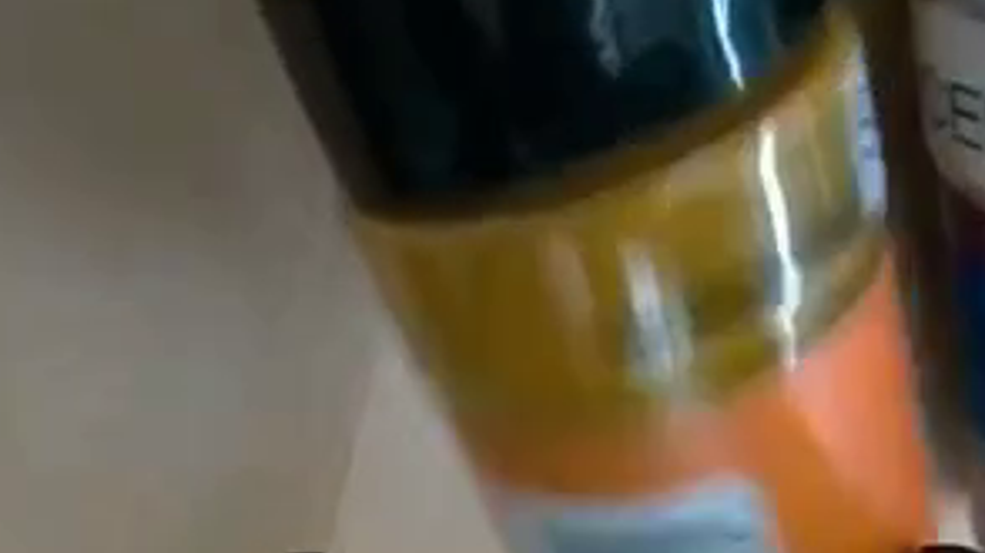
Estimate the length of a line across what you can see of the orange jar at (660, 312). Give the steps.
True size ≈ 4.1 cm
Endpoints: (439, 406), (887, 217)
Size in the image = √((887 − 439)² + (406 − 217)²) = 486 px
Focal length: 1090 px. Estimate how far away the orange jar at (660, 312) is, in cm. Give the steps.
Distance from the camera = focal length × true size ÷ size in the image = 1090 × 4.1 ÷ 486 = 9.2 cm
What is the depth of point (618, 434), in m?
0.090
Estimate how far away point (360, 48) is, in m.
0.079
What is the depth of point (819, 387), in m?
0.091
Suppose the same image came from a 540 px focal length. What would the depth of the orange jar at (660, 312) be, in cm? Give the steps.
Distance from the camera = focal length × true size ÷ size in the image = 540 × 4.1 ÷ 486 = 4.6 cm
